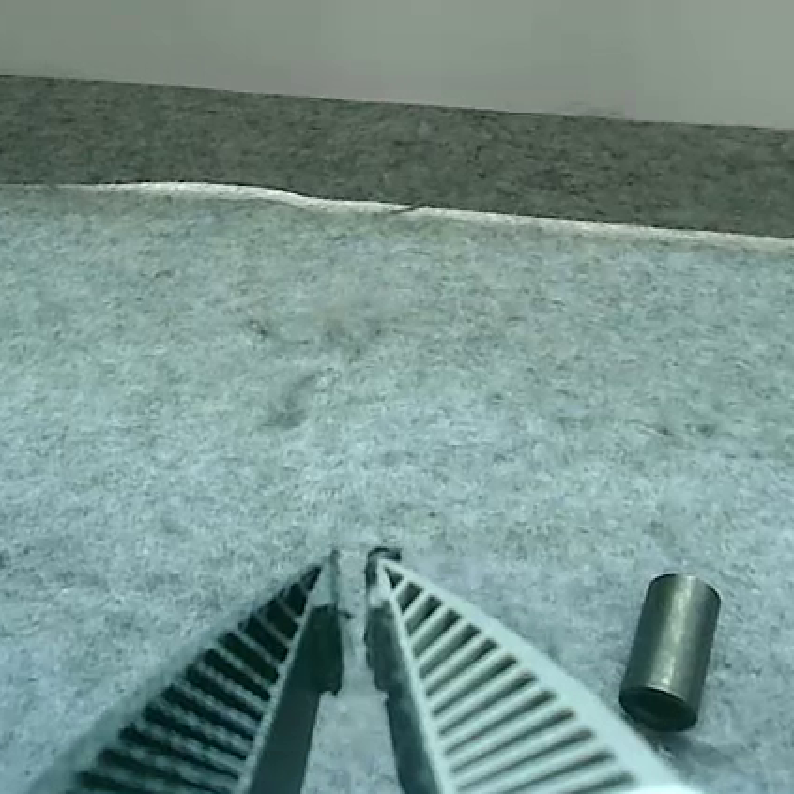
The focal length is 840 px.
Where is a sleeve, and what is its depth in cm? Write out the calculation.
Location: (671, 650)
Edges: (652, 729), (690, 576)
Size in the image = √((690 - 652)² + (729 - 576)²) = 158 px
Actual size ≈ 3.9 cm
Distance = focal length × actual size / size in the image = 840 × 3.9 / 158 = 20.7 cm
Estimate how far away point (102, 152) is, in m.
0.386
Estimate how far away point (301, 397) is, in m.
0.277
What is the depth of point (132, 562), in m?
0.232
